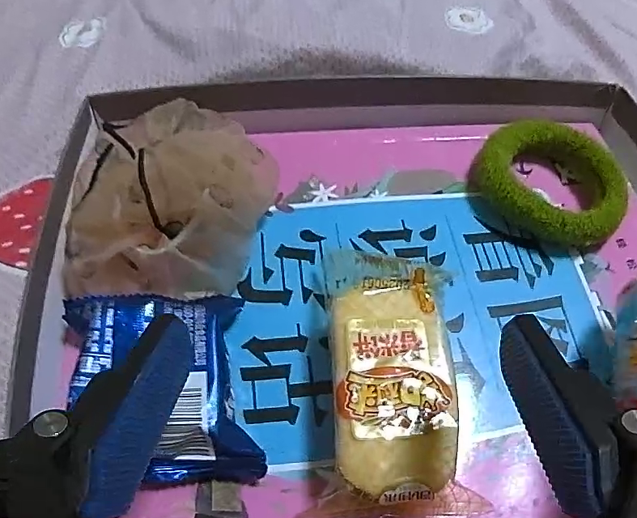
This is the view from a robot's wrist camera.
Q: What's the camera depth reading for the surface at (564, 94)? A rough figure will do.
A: 253 millimetres
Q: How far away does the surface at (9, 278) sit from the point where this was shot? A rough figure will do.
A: 200 millimetres
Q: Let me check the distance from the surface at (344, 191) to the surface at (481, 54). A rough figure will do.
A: 148 millimetres
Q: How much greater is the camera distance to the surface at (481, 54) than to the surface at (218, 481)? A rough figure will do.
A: 132 millimetres
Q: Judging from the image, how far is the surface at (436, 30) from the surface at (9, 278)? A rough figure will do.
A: 297 millimetres
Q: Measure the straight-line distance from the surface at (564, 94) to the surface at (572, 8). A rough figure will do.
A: 151 millimetres
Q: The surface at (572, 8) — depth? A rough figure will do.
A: 335 millimetres
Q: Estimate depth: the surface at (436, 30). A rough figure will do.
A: 306 millimetres
